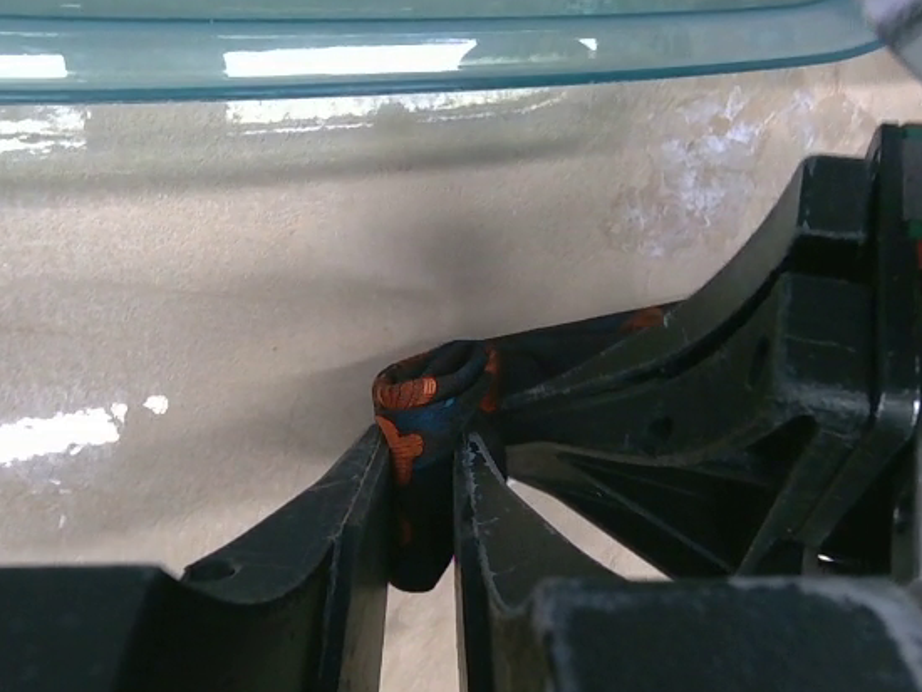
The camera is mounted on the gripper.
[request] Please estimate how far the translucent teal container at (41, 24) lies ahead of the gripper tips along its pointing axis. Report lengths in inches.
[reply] 0.7 in
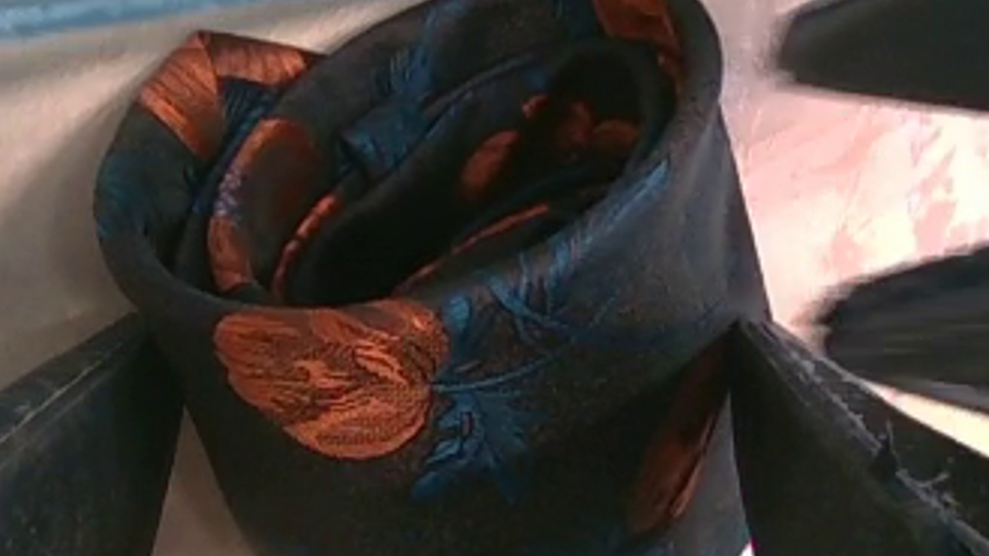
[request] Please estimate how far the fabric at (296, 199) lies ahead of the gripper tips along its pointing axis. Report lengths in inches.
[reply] 0.6 in
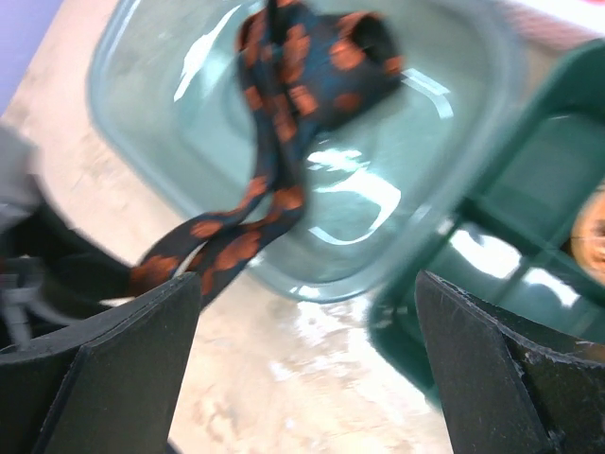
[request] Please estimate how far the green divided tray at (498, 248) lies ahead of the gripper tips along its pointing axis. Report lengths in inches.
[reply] 3.8 in
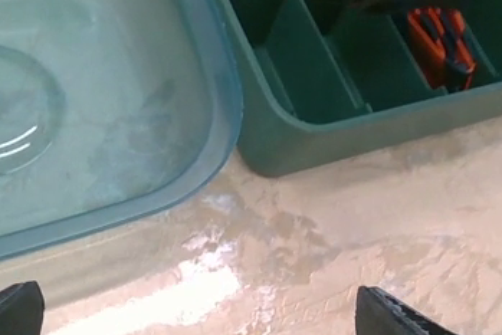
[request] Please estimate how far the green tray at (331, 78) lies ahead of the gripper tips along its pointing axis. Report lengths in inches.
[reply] 8.7 in
